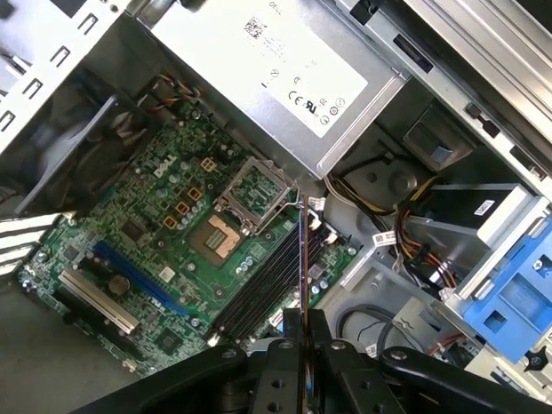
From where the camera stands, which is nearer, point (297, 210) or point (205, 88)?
point (205, 88)

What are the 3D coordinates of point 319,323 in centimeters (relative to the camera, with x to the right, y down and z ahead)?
(1.8, 4.8, 14.3)

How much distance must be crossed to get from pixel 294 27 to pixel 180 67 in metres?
0.08

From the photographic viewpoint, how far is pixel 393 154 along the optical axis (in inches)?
13.97

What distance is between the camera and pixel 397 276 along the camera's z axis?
318 mm

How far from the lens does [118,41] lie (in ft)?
0.66

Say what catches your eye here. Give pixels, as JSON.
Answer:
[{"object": "ram", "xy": [303, 252]}]

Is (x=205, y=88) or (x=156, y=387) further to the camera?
(x=205, y=88)

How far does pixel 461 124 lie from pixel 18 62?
0.38 metres

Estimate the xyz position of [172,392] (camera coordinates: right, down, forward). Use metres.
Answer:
(-0.026, 0.047, 0.088)

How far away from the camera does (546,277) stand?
0.20 m

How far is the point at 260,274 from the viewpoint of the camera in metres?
0.35

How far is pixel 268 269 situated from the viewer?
346 millimetres

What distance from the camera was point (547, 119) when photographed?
192mm

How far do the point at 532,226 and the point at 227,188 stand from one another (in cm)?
23.9

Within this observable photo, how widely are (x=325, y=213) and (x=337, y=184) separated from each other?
0.03 metres

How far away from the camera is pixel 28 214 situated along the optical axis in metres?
0.21

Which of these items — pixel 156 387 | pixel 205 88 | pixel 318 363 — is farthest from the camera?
pixel 205 88
